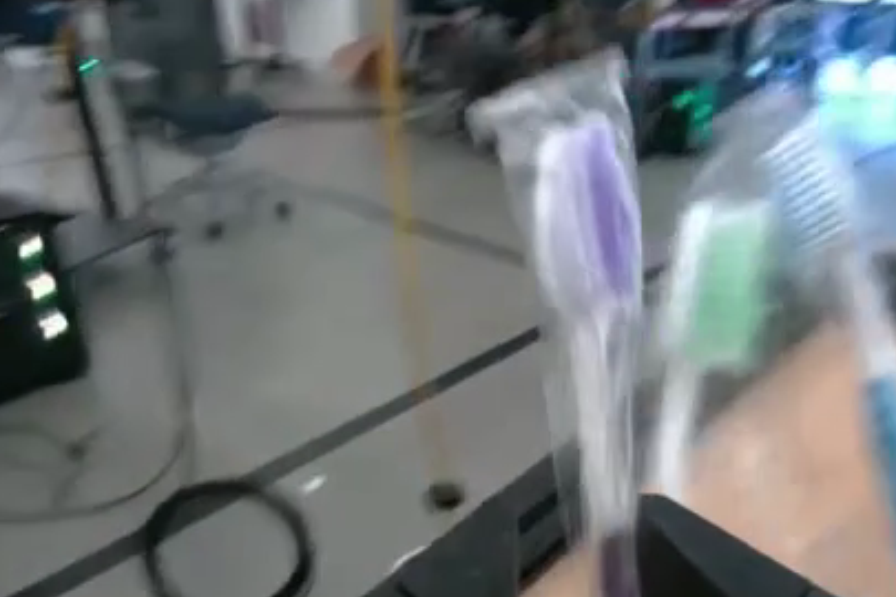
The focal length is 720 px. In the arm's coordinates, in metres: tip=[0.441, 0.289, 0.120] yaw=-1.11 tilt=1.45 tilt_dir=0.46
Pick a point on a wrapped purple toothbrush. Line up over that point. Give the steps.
Wrapped purple toothbrush: at (594, 233)
Where the gripper would land: (572, 518)
Offset right in the picture ~ 0.003 m
Offset up in the picture ~ 0.019 m
Picture right, in the arm's axes = (cos(yaw), sin(yaw)) = (cos(-1.11), sin(-1.11)) = (0.445, -0.896)
Picture up, in the arm's axes = (-sin(yaw), cos(yaw)) = (0.896, 0.445)
Move = offset right * picture right + offset up * picture up = 0.003 * (0.445, -0.896) + 0.019 * (0.896, 0.445) = (0.018, 0.006) m
New position = tip + move = (0.441, 0.289) + (0.018, 0.006) = (0.459, 0.295) m
Distance to move = sqrt(0.018**2 + 0.006**2) = 0.019 m
Lined up before the move (within 0.02 m)? 0.019 < 0.02, so yes
